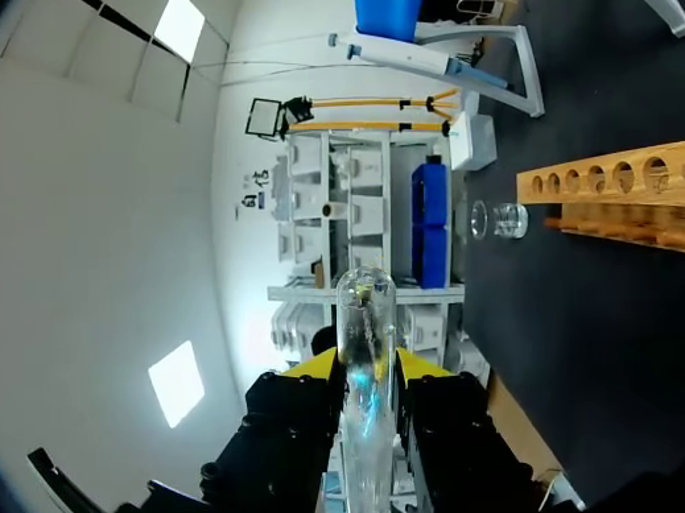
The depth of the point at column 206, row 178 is 2.432 m.
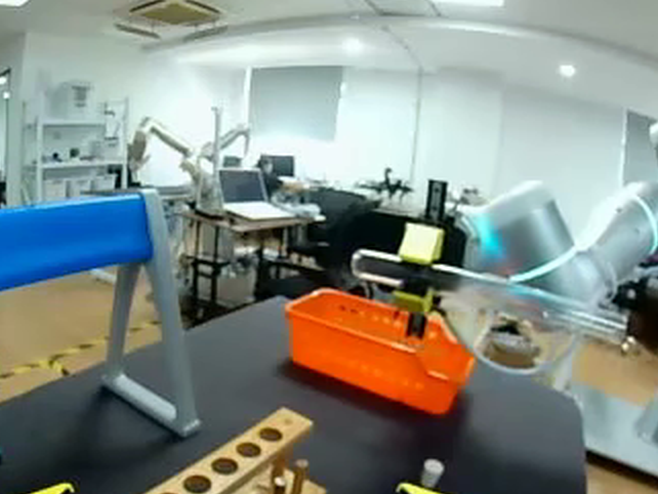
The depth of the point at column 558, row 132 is 4.420 m.
